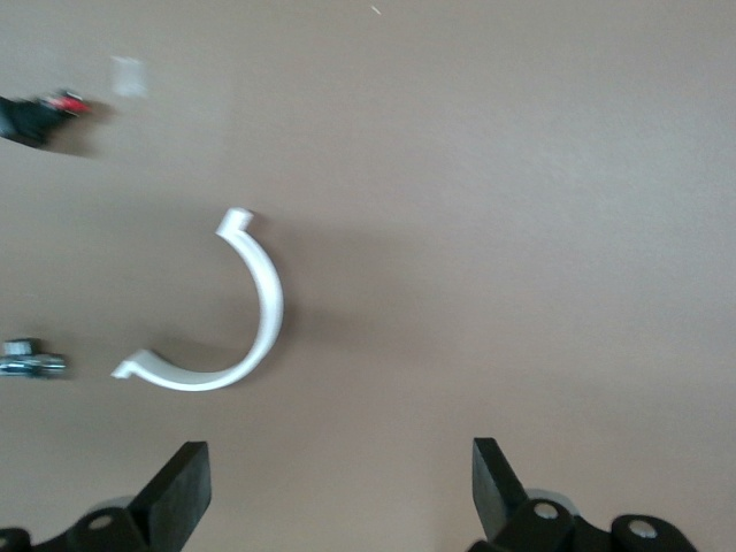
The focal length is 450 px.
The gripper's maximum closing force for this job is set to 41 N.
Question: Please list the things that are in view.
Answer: White curved piece, shiny metallic object, dark object with red tip, translucent patch, black gripper fingers, beige surface

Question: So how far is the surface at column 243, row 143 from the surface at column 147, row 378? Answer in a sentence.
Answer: Taking depth into account, the surface at column 243, row 143 and the surface at column 147, row 378 are 8.9 inches apart.

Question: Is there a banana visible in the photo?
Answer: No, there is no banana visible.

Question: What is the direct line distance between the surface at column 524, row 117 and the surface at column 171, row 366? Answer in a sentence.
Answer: Between the surface at column 524, row 117 and the surface at column 171, row 366, the distance is 15.0 inches.

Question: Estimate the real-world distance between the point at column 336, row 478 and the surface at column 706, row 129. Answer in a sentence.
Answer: The 3D distance between the point at column 336, row 478 and the surface at column 706, row 129 comes to 17.3 inches.

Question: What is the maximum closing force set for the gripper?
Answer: 41 N

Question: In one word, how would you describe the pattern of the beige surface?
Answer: Plain

